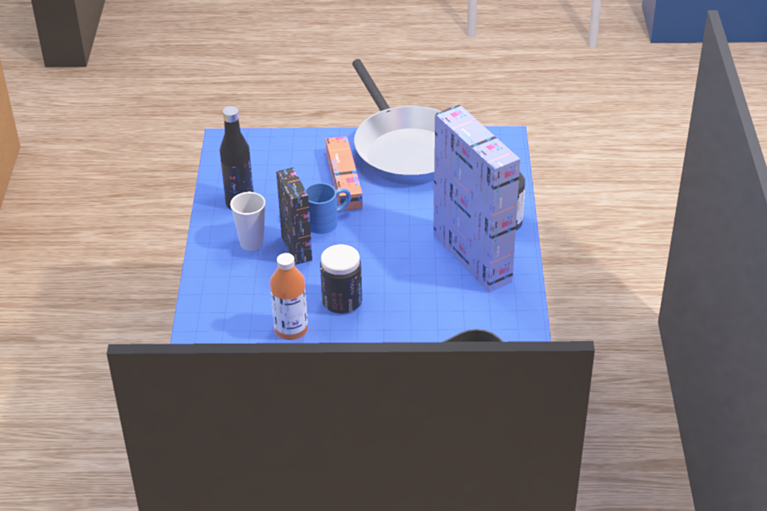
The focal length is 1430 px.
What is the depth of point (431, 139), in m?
3.075
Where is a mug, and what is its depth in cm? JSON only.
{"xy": [324, 207], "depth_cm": 280.9}
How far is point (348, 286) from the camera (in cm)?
263.1
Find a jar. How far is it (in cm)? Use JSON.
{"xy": [341, 279], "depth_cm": 261.4}
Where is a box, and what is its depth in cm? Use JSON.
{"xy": [475, 196], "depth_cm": 262.1}
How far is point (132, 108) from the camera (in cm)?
422.7
